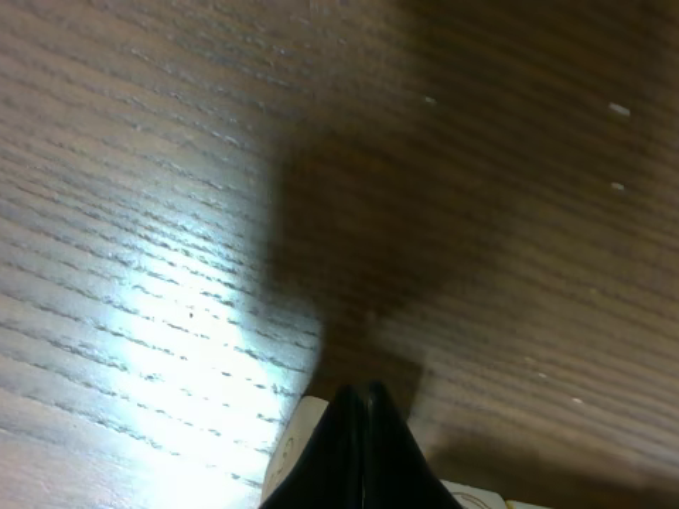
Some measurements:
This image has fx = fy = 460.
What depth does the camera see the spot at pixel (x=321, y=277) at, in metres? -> 0.11 metres.
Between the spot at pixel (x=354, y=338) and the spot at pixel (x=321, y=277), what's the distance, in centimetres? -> 2 centimetres.
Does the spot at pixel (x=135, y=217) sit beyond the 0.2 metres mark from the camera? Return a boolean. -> False
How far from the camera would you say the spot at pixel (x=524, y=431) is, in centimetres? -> 12 centimetres.
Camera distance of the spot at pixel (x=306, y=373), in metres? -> 0.12 metres.
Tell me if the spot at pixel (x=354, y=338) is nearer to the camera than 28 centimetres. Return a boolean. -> True
